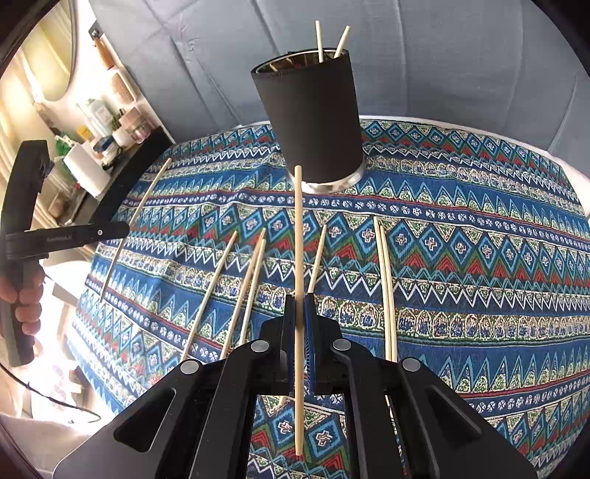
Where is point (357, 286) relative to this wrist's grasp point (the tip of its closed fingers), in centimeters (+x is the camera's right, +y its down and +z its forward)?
(6.0, 0.4, 8.3)

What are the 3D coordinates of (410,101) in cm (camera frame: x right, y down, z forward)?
(19.6, -24.4, 28.9)

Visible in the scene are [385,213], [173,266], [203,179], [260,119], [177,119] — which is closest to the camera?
[385,213]

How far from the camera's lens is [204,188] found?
0.367 meters

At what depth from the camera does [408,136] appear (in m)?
0.308

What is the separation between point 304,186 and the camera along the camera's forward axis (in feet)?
0.968

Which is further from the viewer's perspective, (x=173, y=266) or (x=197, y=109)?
(x=197, y=109)

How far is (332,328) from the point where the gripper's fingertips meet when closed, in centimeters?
3.9

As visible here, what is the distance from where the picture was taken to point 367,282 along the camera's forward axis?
0.701 feet

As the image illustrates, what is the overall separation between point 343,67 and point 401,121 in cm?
21.5

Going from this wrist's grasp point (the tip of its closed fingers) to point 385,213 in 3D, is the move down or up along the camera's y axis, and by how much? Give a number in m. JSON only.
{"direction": "up", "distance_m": 0.074}

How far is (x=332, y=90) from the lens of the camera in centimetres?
18.0

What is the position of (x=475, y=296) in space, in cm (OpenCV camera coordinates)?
(18.1, 5.1, 17.0)

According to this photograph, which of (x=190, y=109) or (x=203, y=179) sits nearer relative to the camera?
(x=203, y=179)

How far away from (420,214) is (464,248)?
2.61 inches

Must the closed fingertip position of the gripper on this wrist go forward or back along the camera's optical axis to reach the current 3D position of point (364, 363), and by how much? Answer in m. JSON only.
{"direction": "back", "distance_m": 0.062}

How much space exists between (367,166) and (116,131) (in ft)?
2.146

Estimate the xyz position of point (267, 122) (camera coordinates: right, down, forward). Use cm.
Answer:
(-5.7, -25.8, 42.2)

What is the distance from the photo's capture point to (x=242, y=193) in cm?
31.6

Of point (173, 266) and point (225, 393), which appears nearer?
point (225, 393)

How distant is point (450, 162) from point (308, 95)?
0.227 meters

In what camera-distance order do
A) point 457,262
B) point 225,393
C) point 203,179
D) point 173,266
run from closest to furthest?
point 225,393 < point 457,262 < point 173,266 < point 203,179

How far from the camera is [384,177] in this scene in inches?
10.78

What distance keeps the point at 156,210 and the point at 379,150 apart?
40.8 centimetres

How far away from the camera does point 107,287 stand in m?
0.316

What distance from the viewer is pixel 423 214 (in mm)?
234
